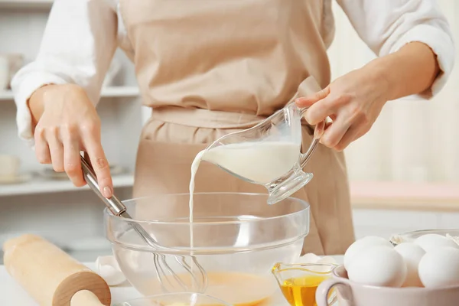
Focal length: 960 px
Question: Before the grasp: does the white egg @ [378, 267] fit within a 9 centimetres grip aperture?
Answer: Yes

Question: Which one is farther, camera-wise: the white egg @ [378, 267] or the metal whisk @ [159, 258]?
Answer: The metal whisk

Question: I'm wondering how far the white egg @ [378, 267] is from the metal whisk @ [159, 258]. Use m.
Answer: About 0.301 metres

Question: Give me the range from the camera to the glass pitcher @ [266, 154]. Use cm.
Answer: About 122.4 centimetres

